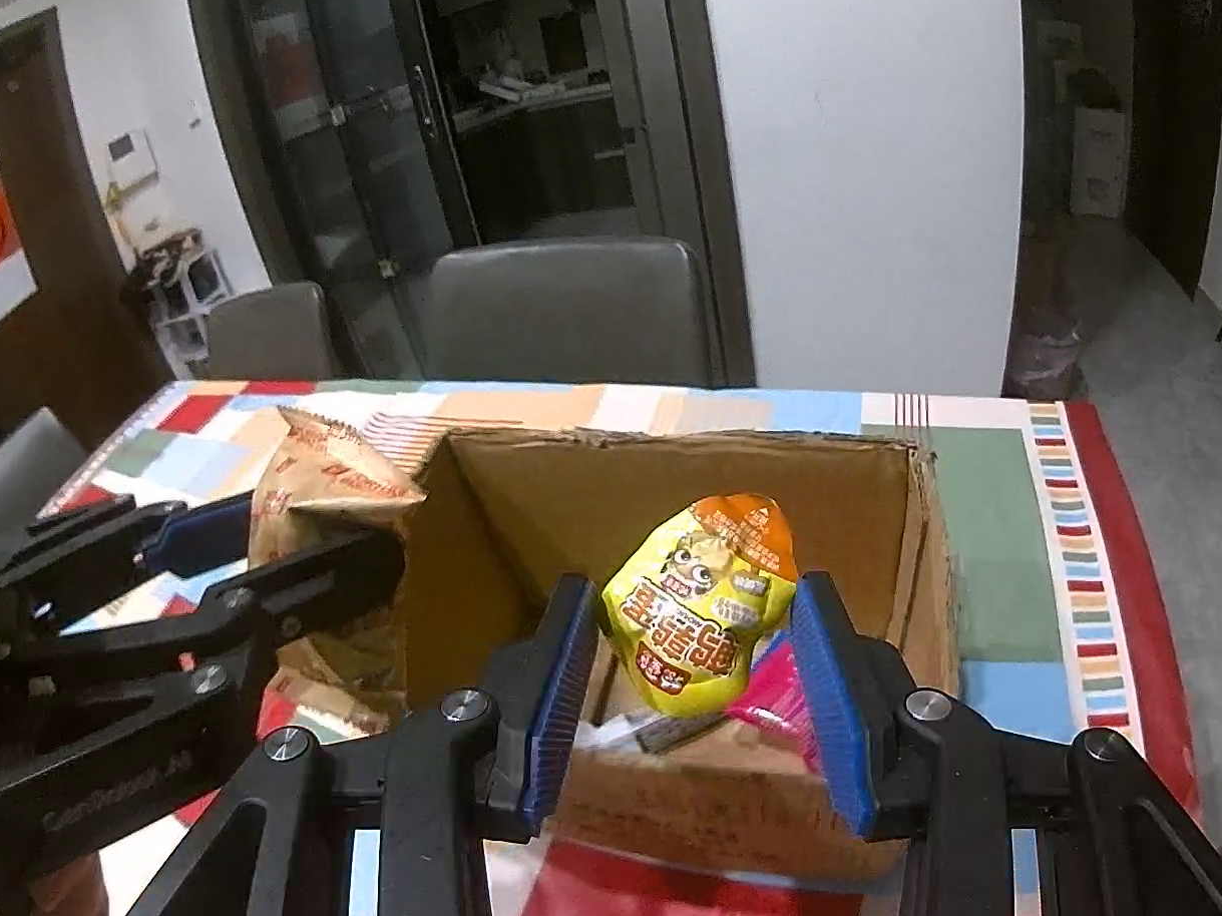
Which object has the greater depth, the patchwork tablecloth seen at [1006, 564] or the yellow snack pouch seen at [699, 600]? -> the patchwork tablecloth
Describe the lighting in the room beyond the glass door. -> Dim and dark
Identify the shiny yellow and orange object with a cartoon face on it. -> It is a small snack packet with Chinese writing on it.
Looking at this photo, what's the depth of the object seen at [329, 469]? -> 14.0 cm
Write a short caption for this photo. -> Gripper holding a snack over a cardboard box
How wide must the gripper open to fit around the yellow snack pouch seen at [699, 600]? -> 3.1 cm
